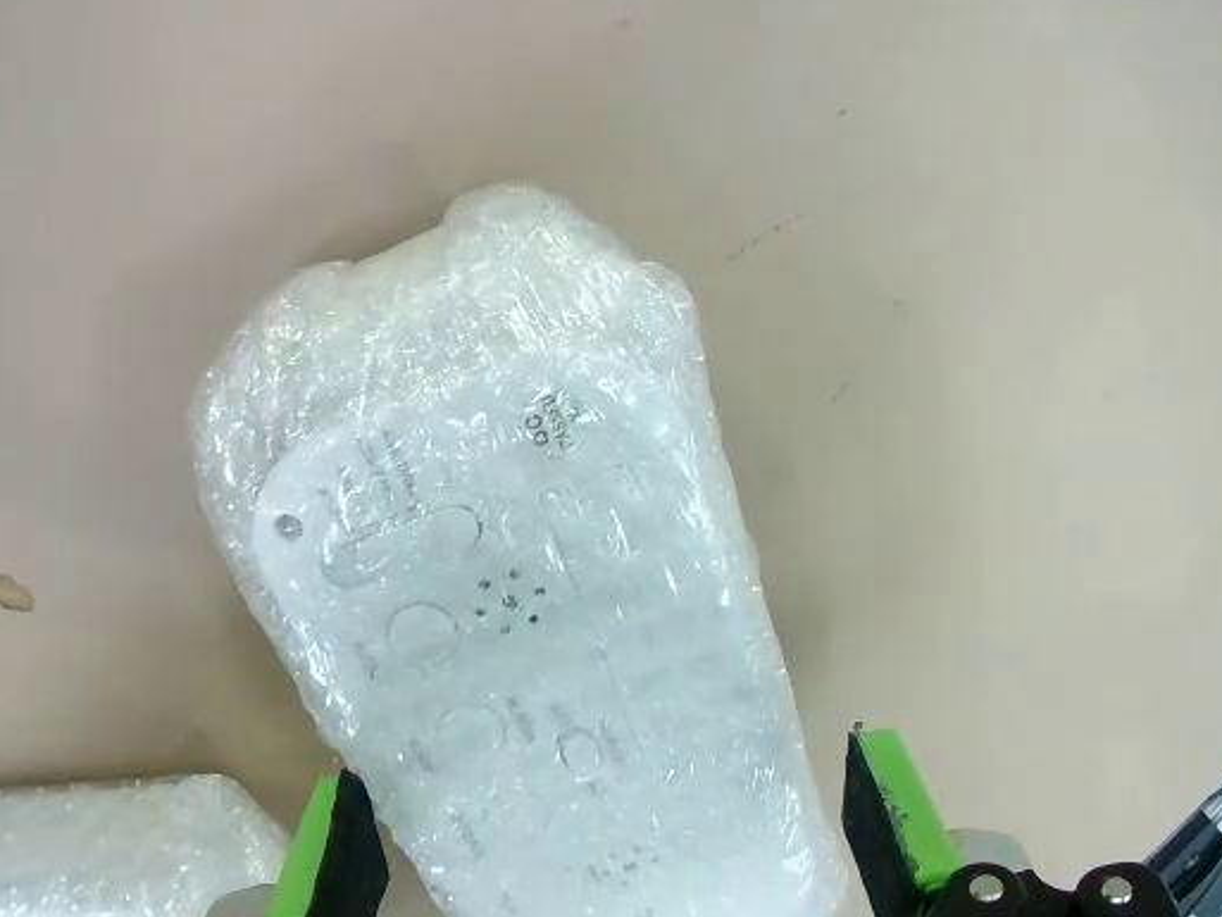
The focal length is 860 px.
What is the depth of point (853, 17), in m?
0.145
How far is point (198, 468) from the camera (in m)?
0.131
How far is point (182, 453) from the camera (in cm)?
17.4
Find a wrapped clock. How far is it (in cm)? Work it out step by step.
Pixel: (522, 639)
Edge pixels: (291, 669), (751, 544)
Size in the image = √((751 - 291)² + (669 - 544)²) = 477 px
True size ≈ 7.8 cm
Distance = focal length · true size / size in the image = 860 · 7.8 / 477 = 14.1 cm
